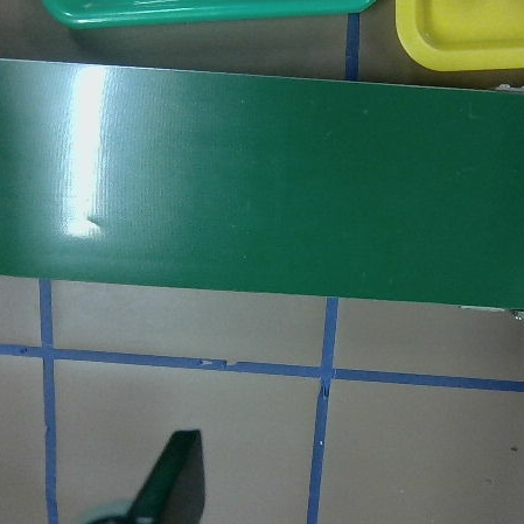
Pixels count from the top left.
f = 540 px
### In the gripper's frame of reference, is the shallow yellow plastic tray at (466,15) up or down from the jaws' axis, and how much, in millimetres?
Move the gripper 202 millimetres up.

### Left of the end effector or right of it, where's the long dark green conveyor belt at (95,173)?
left

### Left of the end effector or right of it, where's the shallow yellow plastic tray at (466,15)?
right

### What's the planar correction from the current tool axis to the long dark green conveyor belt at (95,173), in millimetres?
Move 171 millimetres left and 82 millimetres up.

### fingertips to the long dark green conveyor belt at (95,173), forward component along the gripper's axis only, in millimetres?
224 millimetres along the approach axis.

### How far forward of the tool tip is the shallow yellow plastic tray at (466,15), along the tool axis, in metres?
Still 0.275 metres.

